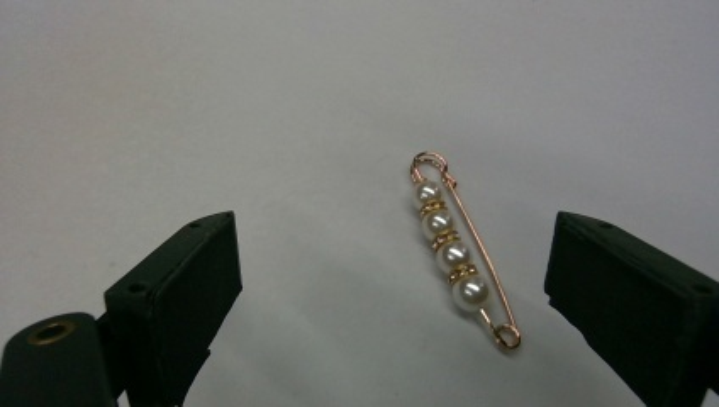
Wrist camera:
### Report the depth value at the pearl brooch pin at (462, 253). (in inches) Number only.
4.9

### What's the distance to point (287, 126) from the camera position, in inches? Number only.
6.4

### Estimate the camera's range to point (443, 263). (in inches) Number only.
4.9

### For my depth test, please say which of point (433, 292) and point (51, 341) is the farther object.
point (433, 292)

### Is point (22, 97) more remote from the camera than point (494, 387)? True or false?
True

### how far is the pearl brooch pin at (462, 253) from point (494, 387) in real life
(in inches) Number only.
1.6

